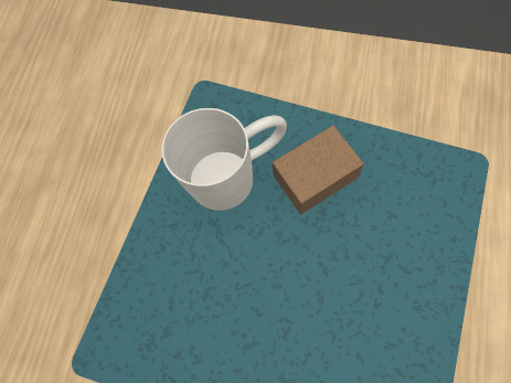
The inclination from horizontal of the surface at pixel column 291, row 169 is 0 deg.
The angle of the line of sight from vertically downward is 21 deg.
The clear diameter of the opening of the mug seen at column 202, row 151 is 69 millimeters.
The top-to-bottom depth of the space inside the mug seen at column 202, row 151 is 77 millimeters.
